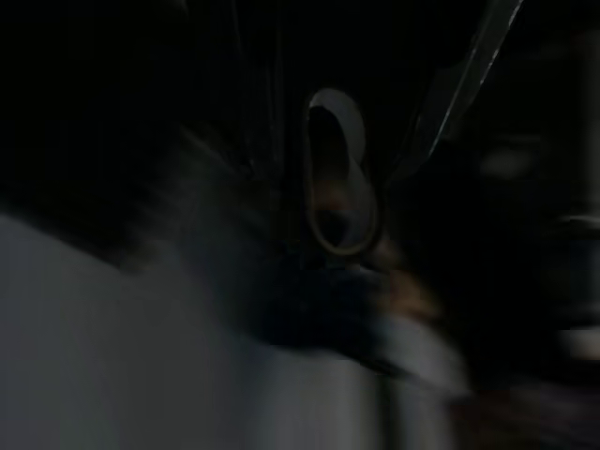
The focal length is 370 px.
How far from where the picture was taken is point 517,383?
80.5 cm

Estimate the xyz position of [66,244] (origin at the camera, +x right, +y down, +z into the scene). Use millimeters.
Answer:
(-521, 24, 825)

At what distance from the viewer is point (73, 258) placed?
82.0 centimetres

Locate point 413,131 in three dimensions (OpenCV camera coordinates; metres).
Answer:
(0.025, -0.022, 0.081)

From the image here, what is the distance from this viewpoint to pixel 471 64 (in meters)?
0.064

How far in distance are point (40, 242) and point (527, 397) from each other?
3.625 ft

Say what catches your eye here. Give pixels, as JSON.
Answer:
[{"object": "pale oval ring", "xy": [339, 173]}]

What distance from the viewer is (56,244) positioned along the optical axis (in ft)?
2.660

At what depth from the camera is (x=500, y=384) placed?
810 millimetres

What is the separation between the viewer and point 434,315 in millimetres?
943

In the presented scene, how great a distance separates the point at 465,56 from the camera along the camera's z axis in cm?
6.3

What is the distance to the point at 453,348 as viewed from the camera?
0.849 m
